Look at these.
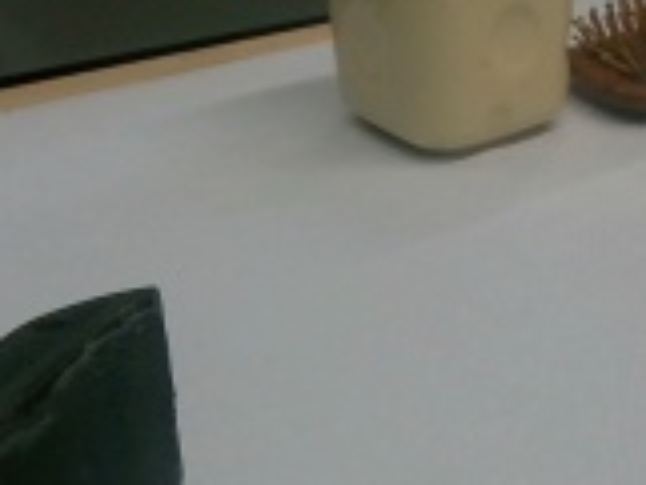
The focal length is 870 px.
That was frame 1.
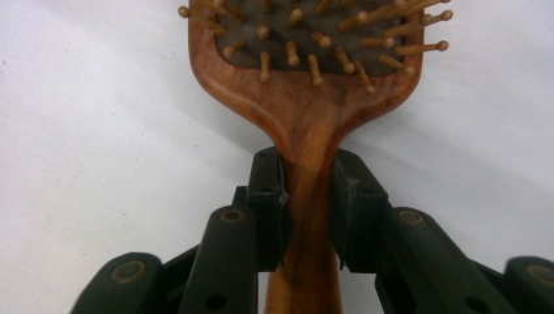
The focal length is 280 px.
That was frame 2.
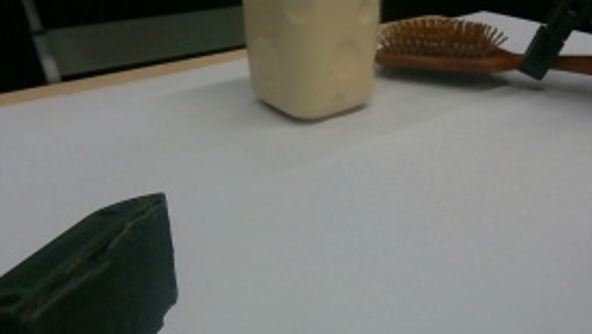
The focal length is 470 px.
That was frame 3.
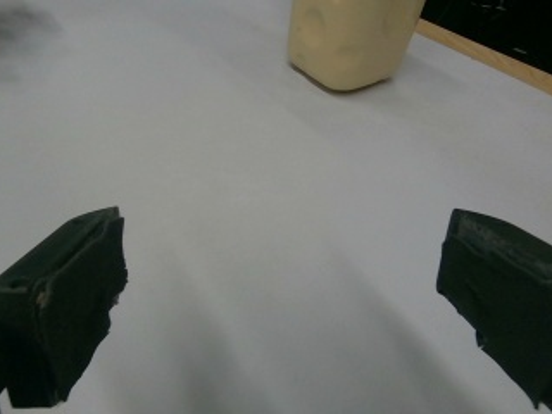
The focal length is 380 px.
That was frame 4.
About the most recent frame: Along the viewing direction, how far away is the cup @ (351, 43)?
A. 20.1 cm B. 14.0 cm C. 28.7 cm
C
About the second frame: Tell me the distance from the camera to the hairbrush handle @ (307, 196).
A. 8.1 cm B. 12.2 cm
A
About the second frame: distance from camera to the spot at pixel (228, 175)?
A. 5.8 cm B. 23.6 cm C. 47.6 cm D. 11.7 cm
D
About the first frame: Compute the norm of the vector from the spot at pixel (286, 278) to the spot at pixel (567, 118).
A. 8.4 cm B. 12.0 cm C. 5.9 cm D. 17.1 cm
D
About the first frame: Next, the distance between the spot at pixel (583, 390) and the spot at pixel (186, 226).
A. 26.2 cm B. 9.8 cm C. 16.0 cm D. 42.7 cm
C
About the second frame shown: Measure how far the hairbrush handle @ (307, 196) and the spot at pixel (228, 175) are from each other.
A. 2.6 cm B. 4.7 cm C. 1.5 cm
B
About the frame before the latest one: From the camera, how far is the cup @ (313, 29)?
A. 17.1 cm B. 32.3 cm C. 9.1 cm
B
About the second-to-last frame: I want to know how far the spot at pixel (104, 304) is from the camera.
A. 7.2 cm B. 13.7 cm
A
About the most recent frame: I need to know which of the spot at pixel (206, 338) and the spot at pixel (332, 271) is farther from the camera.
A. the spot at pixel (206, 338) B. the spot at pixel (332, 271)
B
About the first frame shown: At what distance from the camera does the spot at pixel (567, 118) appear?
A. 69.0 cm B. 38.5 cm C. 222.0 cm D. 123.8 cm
B
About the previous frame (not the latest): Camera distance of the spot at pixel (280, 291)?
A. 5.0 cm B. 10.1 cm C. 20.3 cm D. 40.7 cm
C
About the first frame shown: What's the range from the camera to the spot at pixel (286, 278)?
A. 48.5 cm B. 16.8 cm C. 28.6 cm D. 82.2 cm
C
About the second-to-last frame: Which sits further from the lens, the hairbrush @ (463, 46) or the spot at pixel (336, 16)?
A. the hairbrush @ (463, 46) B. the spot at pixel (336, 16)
A
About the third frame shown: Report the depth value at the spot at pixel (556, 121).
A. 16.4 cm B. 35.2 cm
B
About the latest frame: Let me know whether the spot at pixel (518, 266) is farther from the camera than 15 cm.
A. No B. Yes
A
